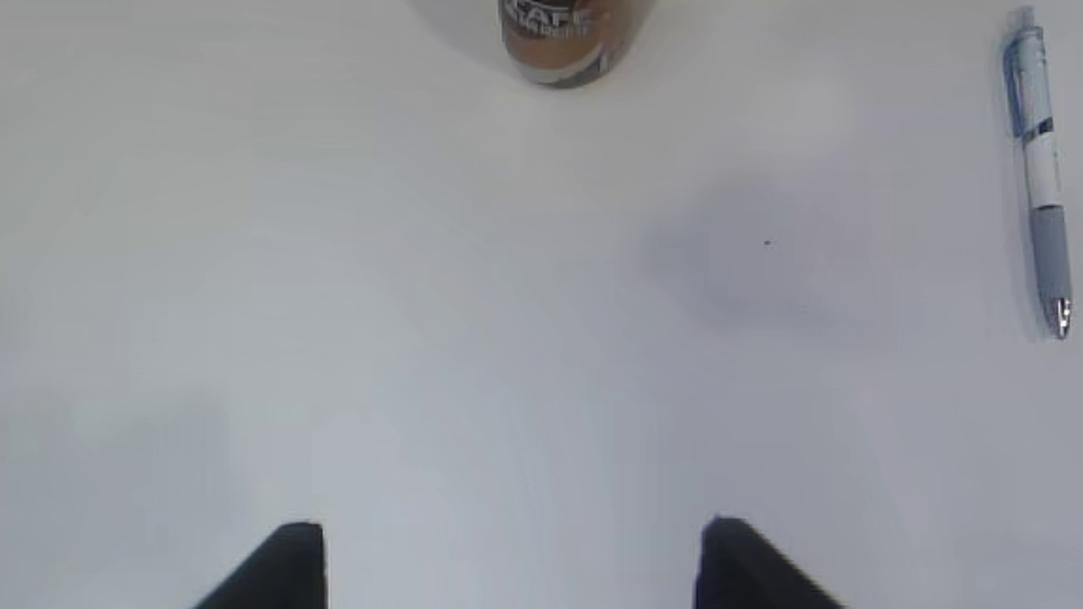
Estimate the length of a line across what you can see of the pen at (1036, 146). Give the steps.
Physical size ≈ 15.0 cm
Edge pixels: (1020, 12), (1059, 338)
Size in the image = √((1059 - 1020)² + (338 - 12)²) = 328 px
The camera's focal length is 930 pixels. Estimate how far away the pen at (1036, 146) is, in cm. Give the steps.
Depth = focal length × physical size / size in the image = 930 × 15.0 / 328 = 42.5 cm
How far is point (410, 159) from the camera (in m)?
0.42
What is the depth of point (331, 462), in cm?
39.7
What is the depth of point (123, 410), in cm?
40.8
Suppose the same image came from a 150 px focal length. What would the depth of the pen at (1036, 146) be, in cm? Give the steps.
Depth = focal length × physical size / size in the image = 150 × 15.0 / 328 = 6.9 cm
